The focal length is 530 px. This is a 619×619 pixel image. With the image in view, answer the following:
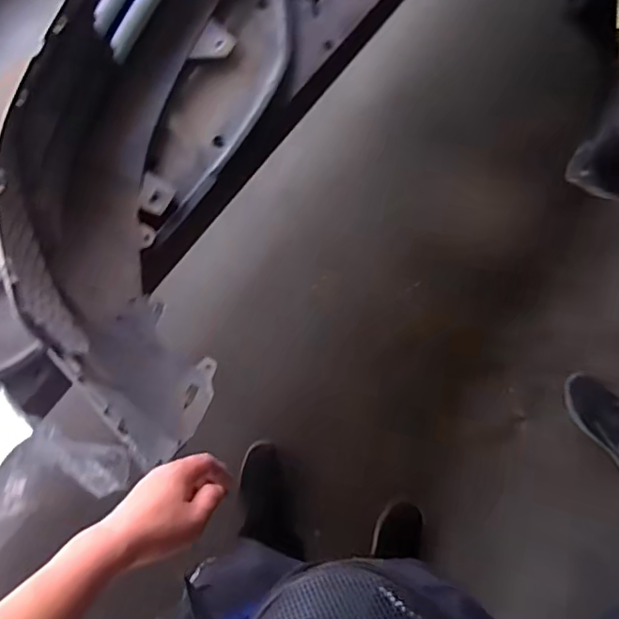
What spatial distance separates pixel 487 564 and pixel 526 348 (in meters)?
0.532

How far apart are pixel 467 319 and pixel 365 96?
0.702 m

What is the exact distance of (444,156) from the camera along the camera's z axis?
1.528 m

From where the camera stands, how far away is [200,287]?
1.431 meters

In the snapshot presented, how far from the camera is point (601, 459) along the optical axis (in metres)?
1.383

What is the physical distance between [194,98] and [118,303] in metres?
0.401

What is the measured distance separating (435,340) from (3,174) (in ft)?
3.805

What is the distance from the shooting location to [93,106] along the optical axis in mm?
866

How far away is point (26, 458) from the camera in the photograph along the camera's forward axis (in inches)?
25.46

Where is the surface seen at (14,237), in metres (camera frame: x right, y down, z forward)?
(-0.430, -0.107, 0.734)

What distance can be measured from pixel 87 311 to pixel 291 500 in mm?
696

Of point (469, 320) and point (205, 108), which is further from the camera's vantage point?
point (469, 320)

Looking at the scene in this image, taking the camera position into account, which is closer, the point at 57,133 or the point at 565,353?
the point at 57,133

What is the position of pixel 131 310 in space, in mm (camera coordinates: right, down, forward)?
(-289, -2, 845)

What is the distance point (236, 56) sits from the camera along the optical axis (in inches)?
37.48

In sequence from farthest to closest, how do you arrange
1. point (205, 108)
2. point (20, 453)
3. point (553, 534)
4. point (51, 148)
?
1. point (553, 534)
2. point (205, 108)
3. point (51, 148)
4. point (20, 453)

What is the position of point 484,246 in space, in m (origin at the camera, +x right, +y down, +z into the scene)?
(0.480, -0.184, 1.507)

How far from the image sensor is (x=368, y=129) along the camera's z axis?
4.971 ft

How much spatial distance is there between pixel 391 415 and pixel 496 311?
0.404m

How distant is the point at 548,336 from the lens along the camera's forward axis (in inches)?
56.43

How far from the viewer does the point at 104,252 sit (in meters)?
0.834

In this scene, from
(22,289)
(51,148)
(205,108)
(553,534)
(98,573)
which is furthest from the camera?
(553,534)

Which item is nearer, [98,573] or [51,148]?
[98,573]
